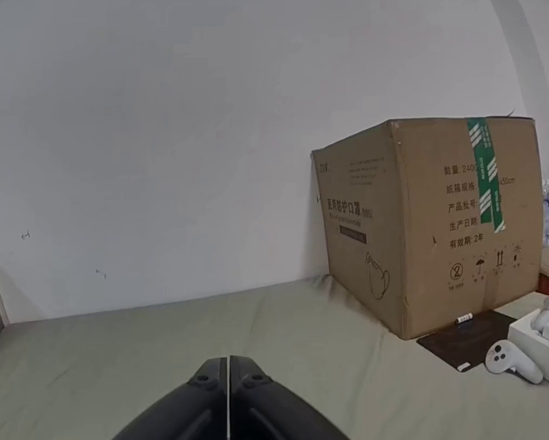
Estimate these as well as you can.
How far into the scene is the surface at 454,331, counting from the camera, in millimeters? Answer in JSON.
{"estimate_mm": 632}
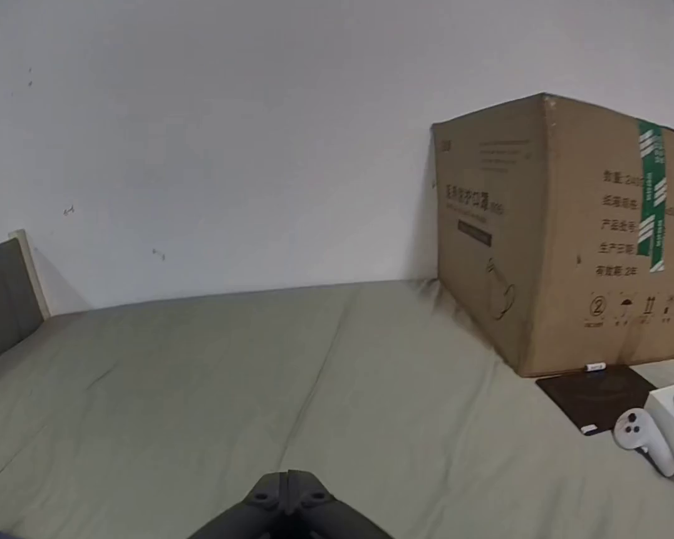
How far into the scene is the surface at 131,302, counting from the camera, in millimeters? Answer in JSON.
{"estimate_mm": 1152}
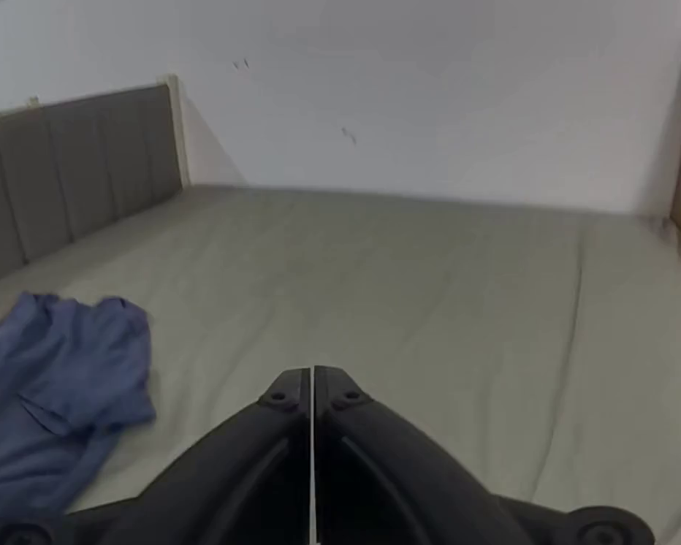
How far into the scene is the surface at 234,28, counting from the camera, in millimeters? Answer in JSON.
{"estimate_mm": 1054}
